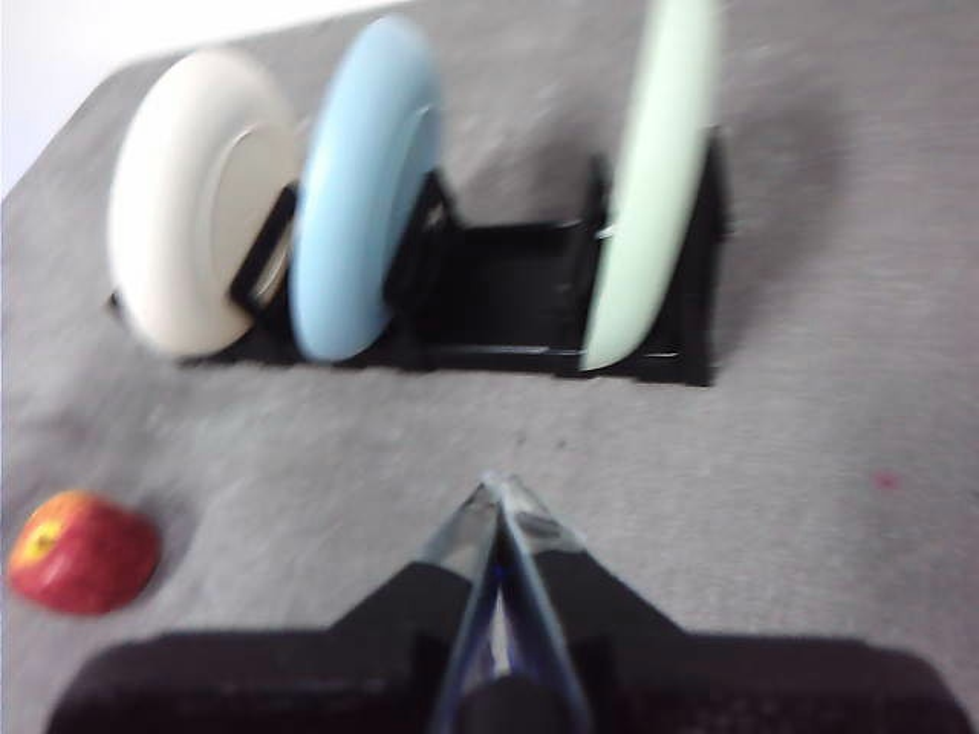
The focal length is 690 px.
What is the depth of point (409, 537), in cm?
38.8
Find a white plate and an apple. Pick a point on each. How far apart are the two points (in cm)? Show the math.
White plate: at (208, 156), depth ~ 39.0 cm
Apple: at (86, 554), depth ~ 39.2 cm
Difference in the image plane ~ 23.5 cm
Depth difference = 39.2 - 39.0 = 0.2 cm
Distance = sqrt(difference in the image plane**2 + depth difference**2) = sqrt(23.5**2 + 0.2**2) = 23.5 cm
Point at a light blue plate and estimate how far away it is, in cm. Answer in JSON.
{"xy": [375, 133], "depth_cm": 32.1}
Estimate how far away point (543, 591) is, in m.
0.089
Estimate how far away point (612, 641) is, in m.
0.060
